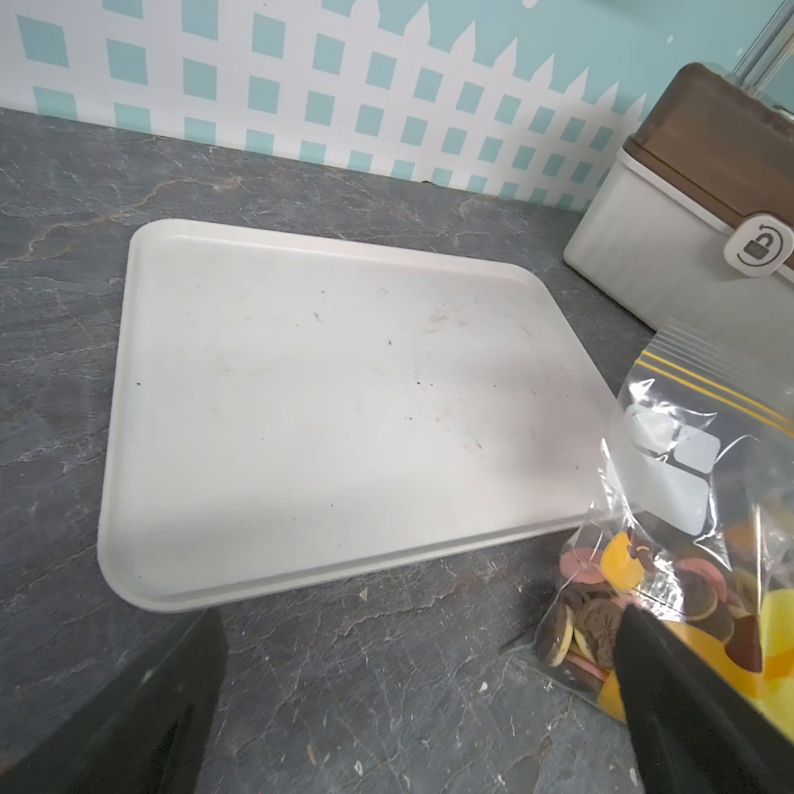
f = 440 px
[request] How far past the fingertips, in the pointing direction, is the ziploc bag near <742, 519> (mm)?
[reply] About 118 millimetres
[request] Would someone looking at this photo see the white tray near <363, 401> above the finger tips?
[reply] Yes
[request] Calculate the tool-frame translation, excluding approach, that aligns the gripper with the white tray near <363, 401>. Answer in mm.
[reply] Left 36 millimetres; down 62 millimetres
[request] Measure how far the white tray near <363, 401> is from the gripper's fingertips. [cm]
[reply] About 22.3 centimetres
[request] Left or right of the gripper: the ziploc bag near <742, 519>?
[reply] Right
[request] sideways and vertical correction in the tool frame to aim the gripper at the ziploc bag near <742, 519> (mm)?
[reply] Right 174 millimetres; down 78 millimetres
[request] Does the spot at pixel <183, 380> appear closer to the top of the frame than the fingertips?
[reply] Yes
